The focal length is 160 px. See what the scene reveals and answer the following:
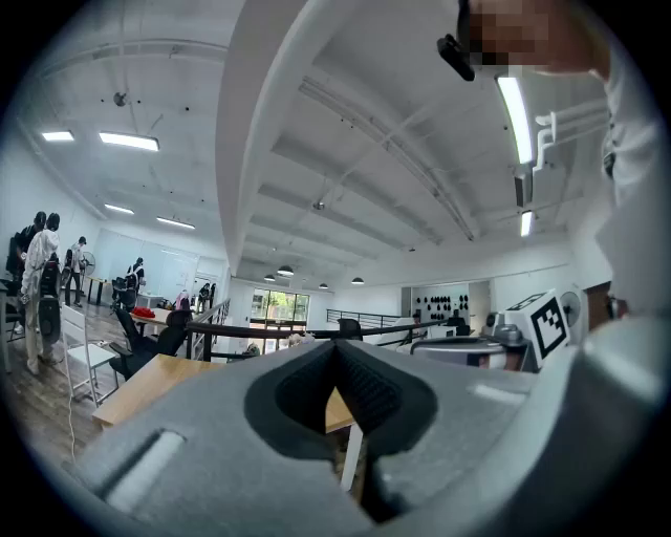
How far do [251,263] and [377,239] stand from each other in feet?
18.91

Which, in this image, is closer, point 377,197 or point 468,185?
point 468,185

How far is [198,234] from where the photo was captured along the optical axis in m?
4.45

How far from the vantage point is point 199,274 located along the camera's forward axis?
15.178ft

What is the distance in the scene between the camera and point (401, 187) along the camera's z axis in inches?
118.75

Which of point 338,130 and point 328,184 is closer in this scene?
point 338,130

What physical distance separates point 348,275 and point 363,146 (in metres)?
6.31

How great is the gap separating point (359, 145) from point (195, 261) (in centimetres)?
585.9

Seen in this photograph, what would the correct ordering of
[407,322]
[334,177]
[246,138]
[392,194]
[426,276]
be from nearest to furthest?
[246,138] < [334,177] < [392,194] < [407,322] < [426,276]

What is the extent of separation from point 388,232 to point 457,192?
2726 mm

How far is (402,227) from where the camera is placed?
473.4 cm

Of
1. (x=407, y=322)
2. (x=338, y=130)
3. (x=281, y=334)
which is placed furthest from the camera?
(x=407, y=322)

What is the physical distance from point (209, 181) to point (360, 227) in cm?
436.9

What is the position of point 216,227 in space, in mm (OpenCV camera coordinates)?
(-4119, -1316, 4706)

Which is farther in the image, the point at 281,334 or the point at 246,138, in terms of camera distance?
the point at 281,334

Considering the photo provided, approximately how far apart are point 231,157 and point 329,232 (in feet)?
15.38

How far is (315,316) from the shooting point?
7.14 meters

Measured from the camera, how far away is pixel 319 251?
22.124 feet

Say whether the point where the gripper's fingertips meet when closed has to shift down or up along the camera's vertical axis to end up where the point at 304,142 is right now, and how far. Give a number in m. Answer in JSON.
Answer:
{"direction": "up", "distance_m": 2.065}

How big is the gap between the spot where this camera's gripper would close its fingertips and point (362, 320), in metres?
7.40

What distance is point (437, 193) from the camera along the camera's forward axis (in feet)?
8.81

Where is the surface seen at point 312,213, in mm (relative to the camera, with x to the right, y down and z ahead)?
(-616, -1464, 4365)

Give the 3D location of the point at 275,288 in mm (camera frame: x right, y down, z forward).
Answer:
(-2640, 1082, 6752)

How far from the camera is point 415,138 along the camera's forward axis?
5.719ft

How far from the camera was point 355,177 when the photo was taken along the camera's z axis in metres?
2.93

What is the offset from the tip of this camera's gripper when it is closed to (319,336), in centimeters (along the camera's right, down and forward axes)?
(-15.3, 62.3, 130.5)

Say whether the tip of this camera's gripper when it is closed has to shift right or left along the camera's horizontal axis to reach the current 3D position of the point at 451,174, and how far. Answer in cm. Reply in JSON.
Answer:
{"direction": "right", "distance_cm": 206.3}
